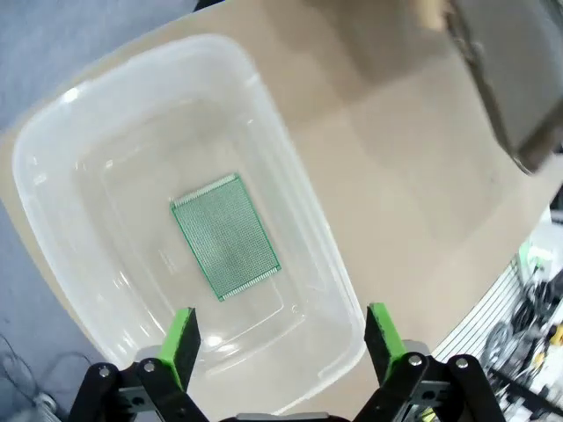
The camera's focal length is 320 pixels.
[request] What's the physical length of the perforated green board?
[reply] Approximately 12.0cm.
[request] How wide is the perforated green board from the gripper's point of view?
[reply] Approximately 8.0cm.
